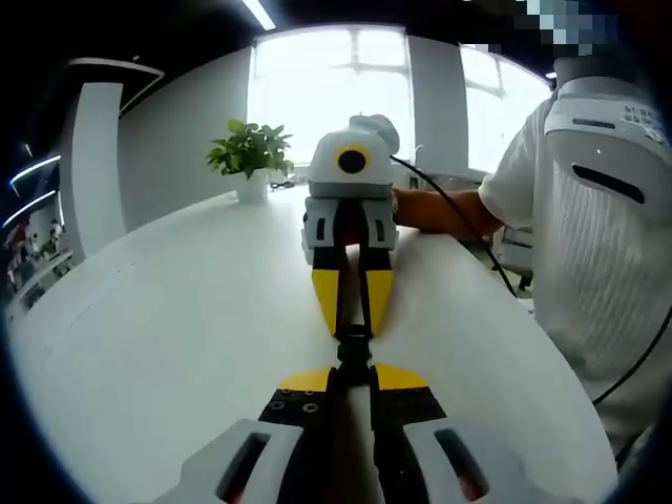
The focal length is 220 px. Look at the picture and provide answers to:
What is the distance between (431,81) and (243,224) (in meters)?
2.434

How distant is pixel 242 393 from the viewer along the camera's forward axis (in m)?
0.109

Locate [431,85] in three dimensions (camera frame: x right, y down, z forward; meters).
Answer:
(0.898, -1.861, 1.641)

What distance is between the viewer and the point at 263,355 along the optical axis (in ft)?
0.459

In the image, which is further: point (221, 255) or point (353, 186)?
point (221, 255)

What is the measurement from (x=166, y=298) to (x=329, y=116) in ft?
7.666

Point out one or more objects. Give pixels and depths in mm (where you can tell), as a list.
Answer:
- white shirt (599,210)
- potted plant (250,158): 714 mm
- black cable (469,228)
- white table (158,345)
- small black plastic buckle (354,352): 132 mm

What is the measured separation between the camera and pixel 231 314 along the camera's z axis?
18.0 centimetres

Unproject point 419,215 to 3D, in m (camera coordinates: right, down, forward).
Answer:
(0.117, -0.075, 0.333)

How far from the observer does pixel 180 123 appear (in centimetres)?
164.2

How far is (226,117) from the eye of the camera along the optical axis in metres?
1.722

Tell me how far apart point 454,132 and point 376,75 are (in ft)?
3.405

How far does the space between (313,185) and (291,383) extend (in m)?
0.155

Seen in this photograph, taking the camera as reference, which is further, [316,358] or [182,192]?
[182,192]

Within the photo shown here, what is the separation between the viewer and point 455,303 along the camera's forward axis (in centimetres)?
18.5

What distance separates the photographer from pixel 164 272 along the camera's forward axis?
25.9 centimetres

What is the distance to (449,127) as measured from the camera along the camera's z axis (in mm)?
1833

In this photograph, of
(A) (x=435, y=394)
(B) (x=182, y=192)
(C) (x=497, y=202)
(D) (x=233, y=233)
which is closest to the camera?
(A) (x=435, y=394)
